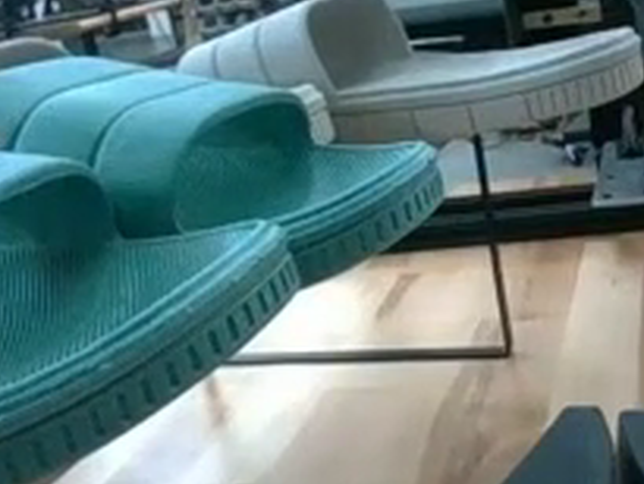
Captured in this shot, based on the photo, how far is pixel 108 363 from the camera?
0.257m

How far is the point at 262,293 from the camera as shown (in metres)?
0.294

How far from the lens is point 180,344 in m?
0.271

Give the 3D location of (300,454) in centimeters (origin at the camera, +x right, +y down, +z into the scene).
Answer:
(-0.8, 8.8, 42.9)

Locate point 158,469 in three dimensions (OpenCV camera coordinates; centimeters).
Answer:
(-6.7, 9.7, 44.8)

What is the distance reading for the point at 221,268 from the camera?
290 mm

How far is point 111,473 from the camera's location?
1.496 ft

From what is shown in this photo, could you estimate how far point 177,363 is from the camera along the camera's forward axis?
10.57 inches

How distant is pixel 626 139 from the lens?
67.3 centimetres

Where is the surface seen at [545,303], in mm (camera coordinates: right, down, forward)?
(111, 30, 495)

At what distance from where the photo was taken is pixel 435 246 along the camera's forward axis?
2.003 feet

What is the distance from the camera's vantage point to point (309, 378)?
0.489m
